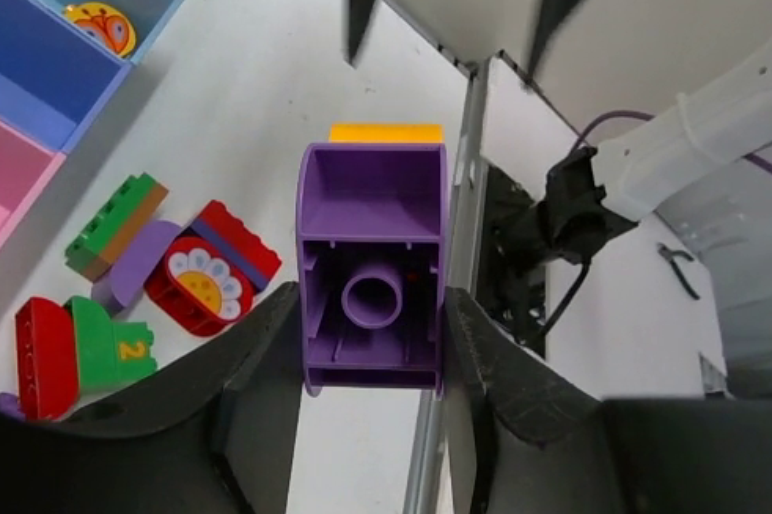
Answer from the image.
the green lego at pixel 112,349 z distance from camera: 12.8 in
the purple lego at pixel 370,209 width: 1.2 in
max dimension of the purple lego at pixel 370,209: 2.2 in
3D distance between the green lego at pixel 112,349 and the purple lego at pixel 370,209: 9.6 in
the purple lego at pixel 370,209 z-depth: 5.5 in
